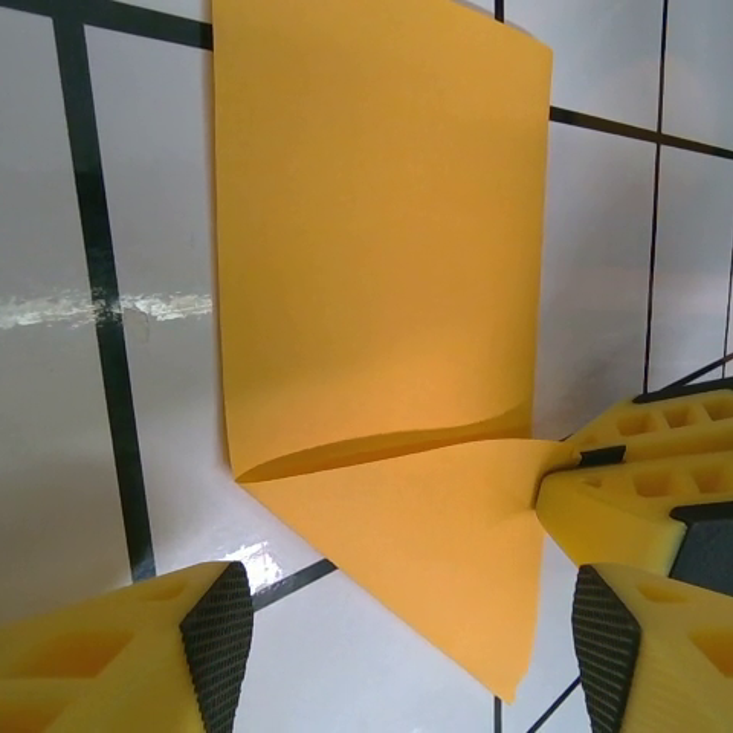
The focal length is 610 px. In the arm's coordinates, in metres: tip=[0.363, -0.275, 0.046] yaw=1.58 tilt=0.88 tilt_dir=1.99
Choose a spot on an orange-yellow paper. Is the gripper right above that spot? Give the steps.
Orange-yellow paper: at (384, 122)
Where the gripper would land: (278, 528)
Offset right in the picture ≈ 0.028 m
Offset up in the picture ≈ 0.080 m
Picture right, in the arm's axes = (cos(yaw), sin(yaw)) = (cos(1.58), sin(1.58)) = (-0.009, 1.000)
Picture up, in the arm's axes = (-sin(yaw), cos(yaw)) = (-1.000, -0.009)
Move = offset right × picture right + offset up × picture up = 0.028 × (-0.009, 1.000) + 0.080 × (-1.000, -0.009) = (-0.080, 0.027) m
Target = tip + move = (0.363, -0.275) + (-0.080, 0.027) = (0.283, -0.248) m
Distance to move = √((-0.080)² + 0.027²) = 0.084 m
Lined up (within 0.02 m)? 0.084 ≥ 0.02, so no
